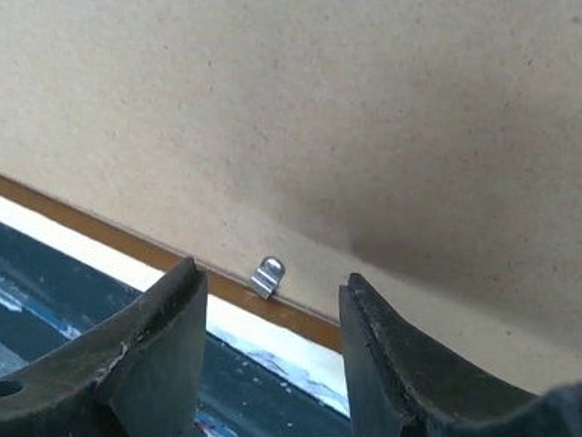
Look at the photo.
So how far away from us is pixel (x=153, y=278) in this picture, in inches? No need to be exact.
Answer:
around 8 in
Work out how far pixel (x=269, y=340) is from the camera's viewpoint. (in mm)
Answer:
around 201 mm
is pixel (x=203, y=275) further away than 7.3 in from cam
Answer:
no
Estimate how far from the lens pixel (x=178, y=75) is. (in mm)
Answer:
around 168 mm
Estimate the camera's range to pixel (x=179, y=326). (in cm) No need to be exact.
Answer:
around 12 cm
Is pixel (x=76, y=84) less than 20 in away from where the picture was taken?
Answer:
yes
